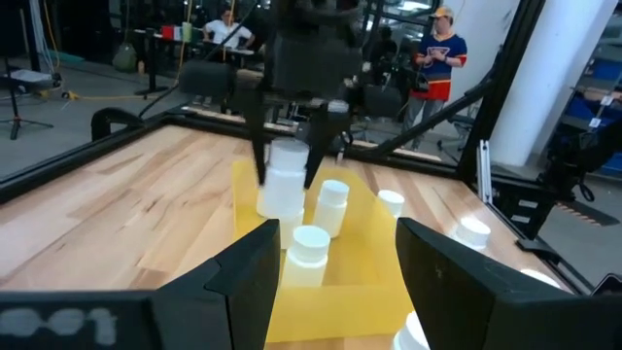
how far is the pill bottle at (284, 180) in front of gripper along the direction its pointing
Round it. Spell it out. seventeen centimetres
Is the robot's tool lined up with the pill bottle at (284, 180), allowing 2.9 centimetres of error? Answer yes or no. no
